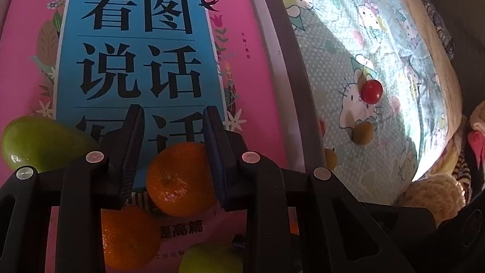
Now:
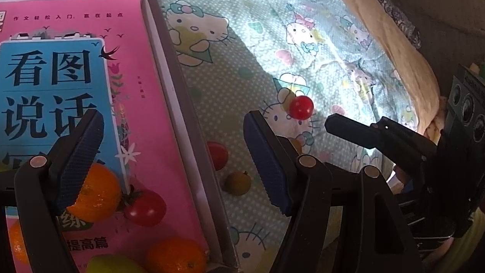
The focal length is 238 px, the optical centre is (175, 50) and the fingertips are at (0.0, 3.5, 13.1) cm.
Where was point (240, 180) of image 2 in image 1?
[331, 156]
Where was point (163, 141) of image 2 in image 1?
[268, 110]
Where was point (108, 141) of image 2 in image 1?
[214, 105]
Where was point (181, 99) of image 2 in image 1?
[290, 64]
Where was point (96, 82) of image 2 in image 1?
[198, 34]
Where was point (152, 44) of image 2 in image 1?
[252, 0]
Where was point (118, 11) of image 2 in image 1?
out of view
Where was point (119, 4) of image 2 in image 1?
out of view
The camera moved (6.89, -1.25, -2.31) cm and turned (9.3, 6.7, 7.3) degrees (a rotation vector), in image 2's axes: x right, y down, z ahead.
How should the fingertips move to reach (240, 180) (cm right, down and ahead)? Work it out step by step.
In image 1: (331, 156)
Lens distortion: too large to triangulate
Depth ≈ 17.8 cm
Right of the camera ≈ 5.5 cm
Down from the camera ≈ 11.2 cm
From the fingertips = (right, down, depth) - fingertips = (5.5, 11.2, 17.8) - (0.0, 3.5, 13.1) = (5.5, 7.7, 4.7) cm
Between the fingers? no
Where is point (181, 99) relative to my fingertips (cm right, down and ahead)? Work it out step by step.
In image 1: (290, 64)
Lens distortion: too large to triangulate
Depth ≈ 20.3 cm
Right of the camera = (x - centre x) × depth / focal length = (181 - 175) × 20.3 / 238 = 0.5 cm
Down from the camera = (y - centre y) × depth / focal length = (99 - 50) × 20.3 / 238 = 4.2 cm
From the fingertips = (right, down, depth) - fingertips = (0.5, 4.2, 20.3) - (0.0, 3.5, 13.1) = (0.5, 0.7, 7.2) cm
Between the fingers? no
